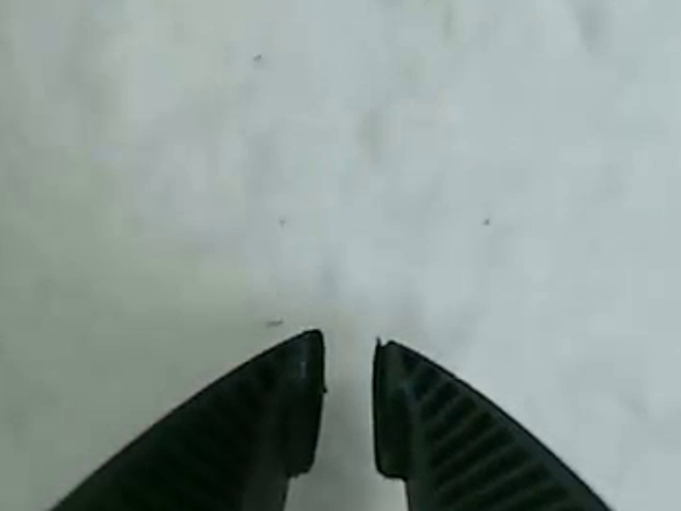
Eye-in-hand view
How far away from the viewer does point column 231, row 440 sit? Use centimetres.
Roughly 11.1 centimetres.
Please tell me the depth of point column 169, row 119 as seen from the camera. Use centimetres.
Somewhere near 15.1 centimetres.
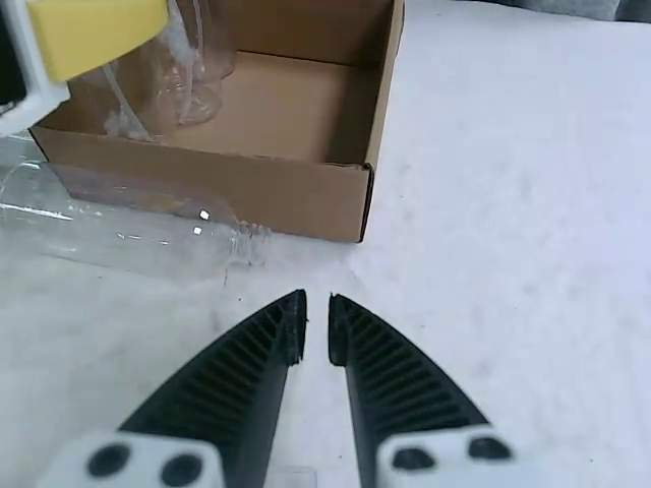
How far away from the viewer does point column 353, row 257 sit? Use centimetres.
Roughly 22.5 centimetres.
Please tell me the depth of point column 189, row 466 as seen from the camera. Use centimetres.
Somewhere near 7.3 centimetres.
